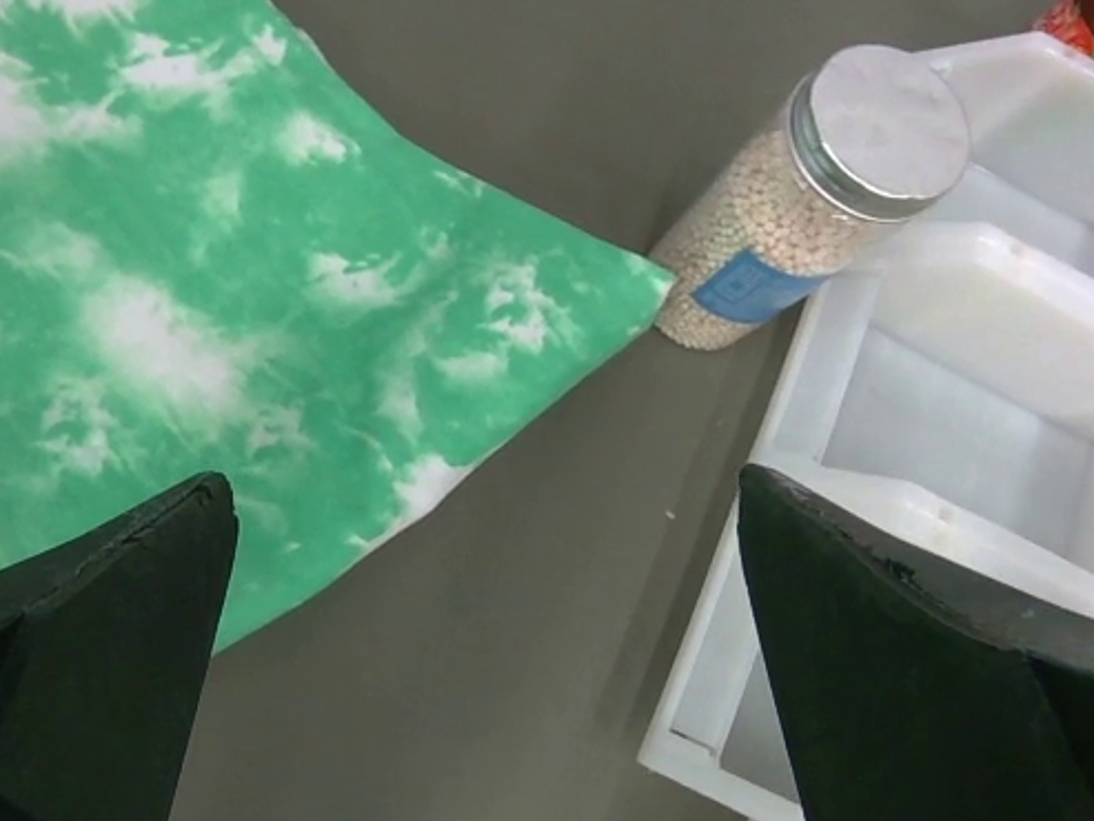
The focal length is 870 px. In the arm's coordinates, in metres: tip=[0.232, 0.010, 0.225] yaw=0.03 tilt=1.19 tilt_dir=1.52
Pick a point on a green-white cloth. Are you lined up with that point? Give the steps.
Green-white cloth: at (123, 249)
Where the gripper would land, going straight down: (378, 585)
Gap right in the picture ≈ -0.106 m
Gap up in the picture ≈ 0.121 m
Picture right, in the arm's axes = (cos(yaw), sin(yaw)) = (cos(0.03), sin(0.03)) = (1.000, 0.030)
Picture up, in the arm's axes = (-sin(yaw), cos(yaw)) = (-0.030, 1.000)
Move = gap right × picture right + gap up × picture up = -0.106 × (1.000, 0.030) + 0.121 × (-0.030, 1.000) = (-0.110, 0.118) m
Target = tip + move = (0.232, 0.010) + (-0.110, 0.118) = (0.122, 0.128) m
Length of the move = √((-0.110)² + 0.118²) = 0.161 m
Lined up (within 0.02 m)? 0.161 ≥ 0.02, so no
